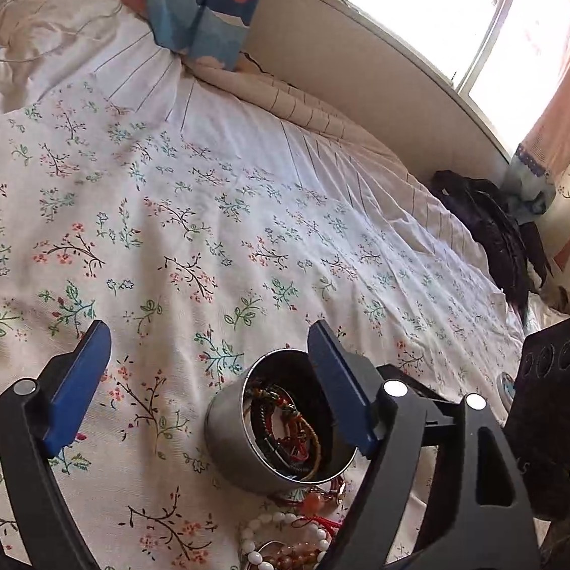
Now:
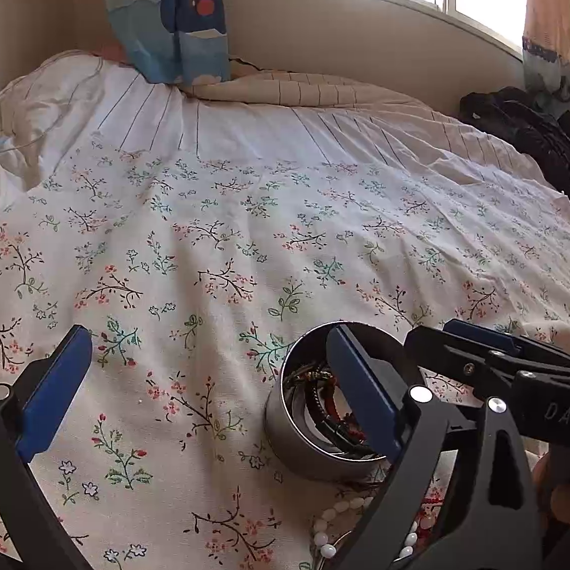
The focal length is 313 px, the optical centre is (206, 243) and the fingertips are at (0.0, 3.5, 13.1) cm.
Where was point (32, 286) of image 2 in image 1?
out of view
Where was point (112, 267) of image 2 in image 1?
[80, 226]
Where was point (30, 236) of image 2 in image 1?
[0, 163]
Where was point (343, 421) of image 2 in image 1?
[278, 443]
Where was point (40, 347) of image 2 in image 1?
out of view
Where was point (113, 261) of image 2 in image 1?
[82, 219]
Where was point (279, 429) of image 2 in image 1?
[225, 436]
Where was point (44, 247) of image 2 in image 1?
[10, 179]
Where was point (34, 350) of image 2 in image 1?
out of view
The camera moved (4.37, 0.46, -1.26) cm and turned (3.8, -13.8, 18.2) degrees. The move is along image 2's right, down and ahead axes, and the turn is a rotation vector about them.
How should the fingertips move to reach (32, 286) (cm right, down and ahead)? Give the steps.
Same point in image 1: out of view, so can't triangulate
Depth: about 25.0 cm
Right of the camera: about -15.9 cm
Down from the camera: about 3.9 cm
From the fingertips = (right, down, depth) - fingertips = (-15.9, 3.9, 25.0) - (0.0, 3.5, 13.1) = (-15.9, 0.4, 11.9) cm
Between the fingers? no
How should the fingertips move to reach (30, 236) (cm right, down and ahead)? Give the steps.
Same point in image 1: (0, 163)
Lens distortion: too large to triangulate
Depth: about 28.2 cm
Right of the camera: about -18.0 cm
Down from the camera: about -0.7 cm
From the fingertips = (right, down, depth) - fingertips = (-18.0, -0.7, 28.2) - (0.0, 3.5, 13.1) = (-18.0, -4.2, 15.1) cm
Between the fingers? no
